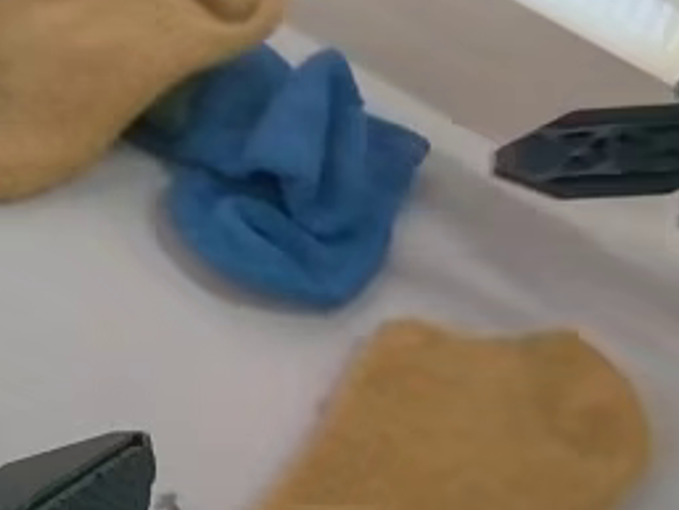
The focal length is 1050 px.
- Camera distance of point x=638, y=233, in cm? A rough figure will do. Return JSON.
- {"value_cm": 45}
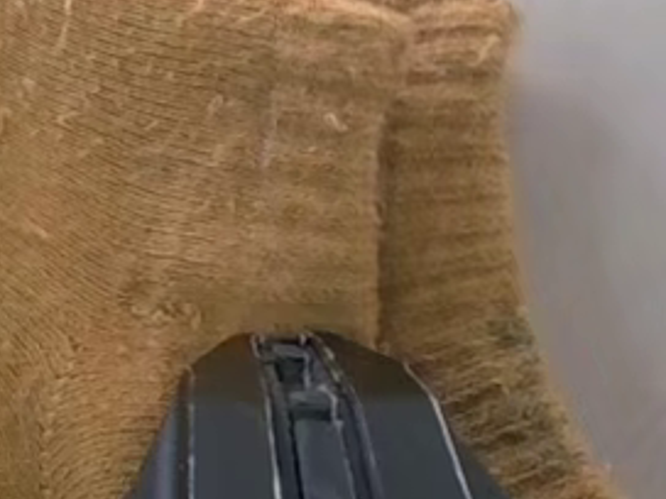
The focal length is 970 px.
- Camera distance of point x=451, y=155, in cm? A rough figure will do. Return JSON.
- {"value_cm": 10}
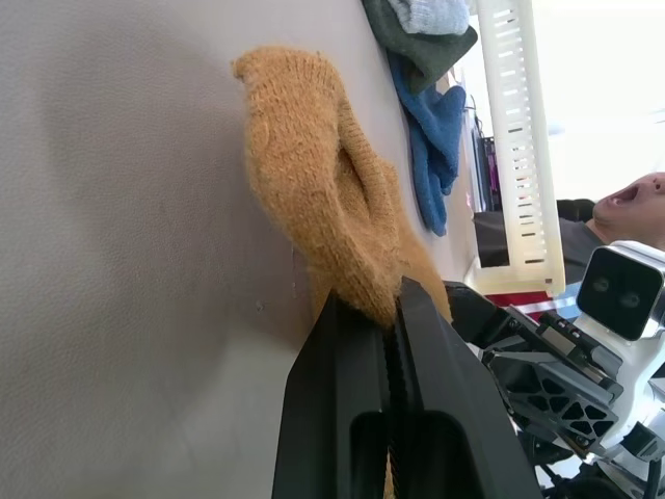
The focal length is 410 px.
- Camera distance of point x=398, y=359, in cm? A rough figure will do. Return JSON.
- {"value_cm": 7}
